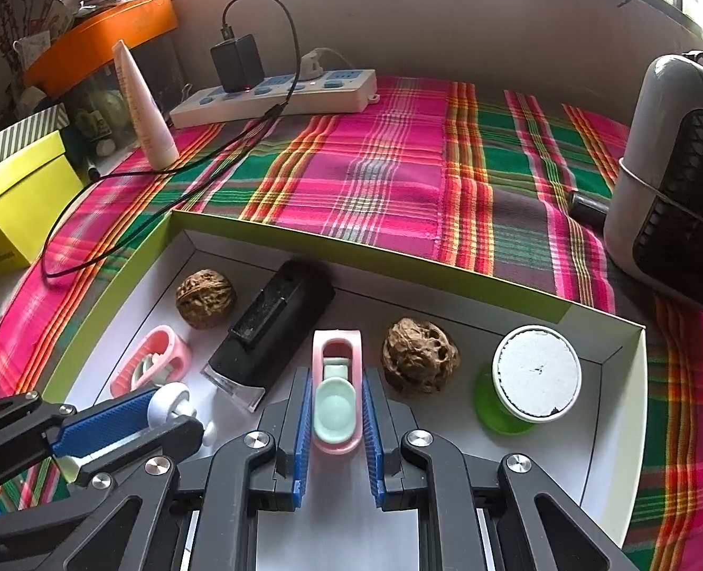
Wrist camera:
Depth to pixel (381, 548), please. Answer in a sentence.
Pixel (381, 548) sits about 3.5 in away.
Looking at this photo, what's the depth of pixel (481, 50)? Answer in a sentence.
I'd estimate 12.4 in.
Tell me the distance between the camera and pixel (388, 394). Answer in a sentence.
Pixel (388, 394) sits about 4.9 in away.
From where this photo was taken, how far away is pixel (202, 329)? Tell me briefly.
5.7 in or so.
Depth estimate for pixel (95, 406), please. Tell me briefly.
Around 3.7 in.
